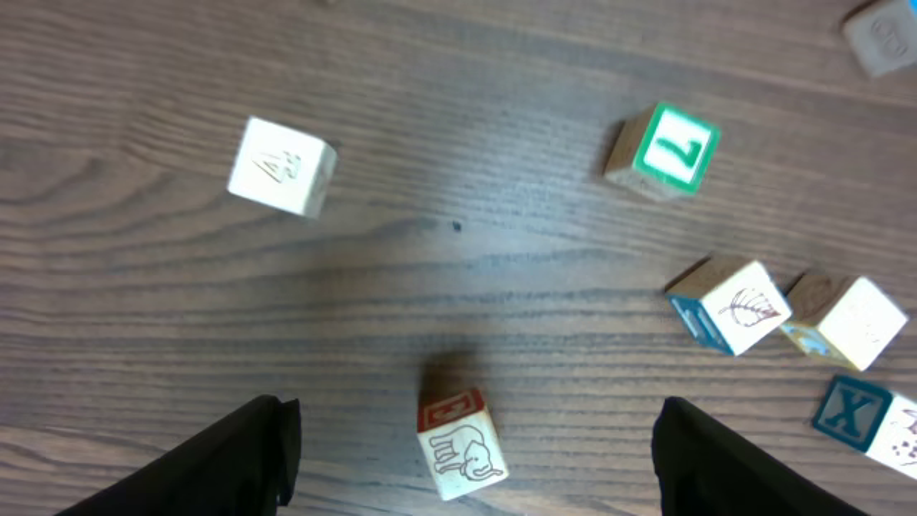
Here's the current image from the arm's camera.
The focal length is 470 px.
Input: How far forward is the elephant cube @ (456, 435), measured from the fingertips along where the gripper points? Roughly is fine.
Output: 65 mm
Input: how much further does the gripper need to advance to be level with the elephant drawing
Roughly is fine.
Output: 60 mm
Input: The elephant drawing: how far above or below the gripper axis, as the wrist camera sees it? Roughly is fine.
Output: down 84 mm
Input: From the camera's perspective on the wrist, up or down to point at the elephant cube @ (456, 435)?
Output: down
